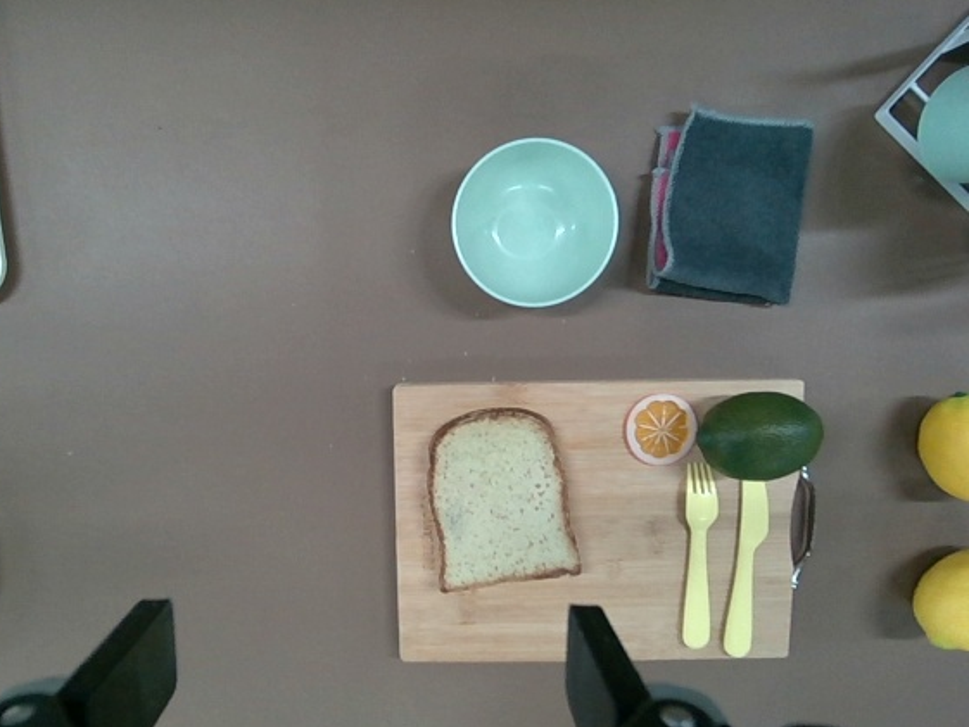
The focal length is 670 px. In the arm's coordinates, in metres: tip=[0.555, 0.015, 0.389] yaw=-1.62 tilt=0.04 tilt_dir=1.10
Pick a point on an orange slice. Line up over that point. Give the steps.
Orange slice: pixel (660, 427)
Where the gripper would land: (421, 405)
Gap right in the picture ≈ 0.191 m
Gap up in the picture ≈ -0.019 m
Picture right, in the arm's axes = (cos(yaw), sin(yaw)) = (cos(-1.62), sin(-1.62)) = (-0.049, -0.999)
Picture up, in the arm's axes = (-sin(yaw), cos(yaw)) = (0.999, -0.049)
Move = gap right × picture right + gap up × picture up = 0.191 × (-0.049, -0.999) + (-0.019) × (0.999, -0.049) = (-0.028, -0.190) m
New position = tip + move = (0.555, 0.015) + (-0.028, -0.190) = (0.527, -0.175) m
Distance to move = √((-0.028)² + (-0.190)²) = 0.192 m
Lined up already (within 0.02 m)? 0.192 ≥ 0.02, so no
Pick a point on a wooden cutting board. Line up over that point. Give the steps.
Wooden cutting board: pixel (626, 503)
Where the gripper would land: (421, 405)
Gap right in the picture ≈ 0.167 m
Gap up in the picture ≈ -0.083 m
Picture right, in the arm's axes = (cos(yaw), sin(yaw)) = (cos(-1.62), sin(-1.62)) = (-0.049, -0.999)
Picture up, in the arm's axes = (-sin(yaw), cos(yaw)) = (0.999, -0.049)
Move = gap right × picture right + gap up × picture up = 0.167 × (-0.049, -0.999) + (-0.083) × (0.999, -0.049) = (-0.091, -0.163) m
New position = tip + move = (0.555, 0.015) + (-0.091, -0.163) = (0.464, -0.148) m
Distance to move = √((-0.091)² + (-0.163)²) = 0.187 m
Lined up already (within 0.02 m)? 0.187 ≥ 0.02, so no
